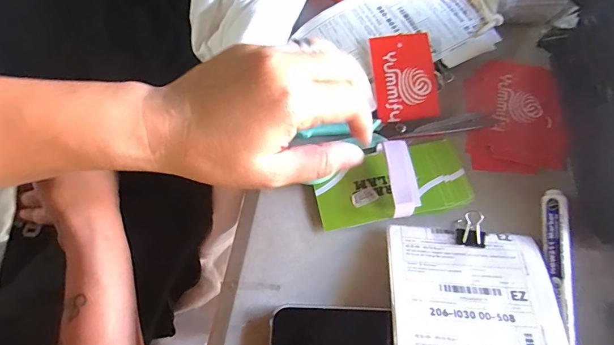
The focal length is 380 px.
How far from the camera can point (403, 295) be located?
0.772 ft

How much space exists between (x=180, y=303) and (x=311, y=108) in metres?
0.211

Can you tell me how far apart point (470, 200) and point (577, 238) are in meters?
0.076

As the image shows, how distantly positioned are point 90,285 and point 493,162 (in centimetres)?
30.4

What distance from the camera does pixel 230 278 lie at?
0.257 m

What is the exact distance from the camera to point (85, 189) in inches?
11.22

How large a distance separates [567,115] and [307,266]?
234 mm

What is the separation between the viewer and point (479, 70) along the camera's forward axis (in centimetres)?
32.9

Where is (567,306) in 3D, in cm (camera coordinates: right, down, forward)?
(16.2, 8.3, 23.7)

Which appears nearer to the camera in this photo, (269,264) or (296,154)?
(296,154)

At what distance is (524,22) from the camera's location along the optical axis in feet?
1.137

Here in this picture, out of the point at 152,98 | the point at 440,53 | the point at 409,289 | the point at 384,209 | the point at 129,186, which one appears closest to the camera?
the point at 152,98

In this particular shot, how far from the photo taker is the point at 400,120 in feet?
1.005

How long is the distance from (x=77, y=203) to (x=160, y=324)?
114mm

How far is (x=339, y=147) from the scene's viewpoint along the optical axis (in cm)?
23.7

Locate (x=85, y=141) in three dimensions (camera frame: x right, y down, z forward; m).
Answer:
(-0.117, -0.017, 0.201)

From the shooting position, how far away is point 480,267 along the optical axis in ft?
0.814

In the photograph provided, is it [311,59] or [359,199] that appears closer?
[311,59]

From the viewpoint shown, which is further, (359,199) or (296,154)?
(359,199)

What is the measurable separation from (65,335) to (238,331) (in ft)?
0.383

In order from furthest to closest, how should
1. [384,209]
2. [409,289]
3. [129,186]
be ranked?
[129,186]
[384,209]
[409,289]

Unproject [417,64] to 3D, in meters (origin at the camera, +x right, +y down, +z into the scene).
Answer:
(0.091, -0.088, 0.312)

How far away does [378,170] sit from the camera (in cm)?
28.4
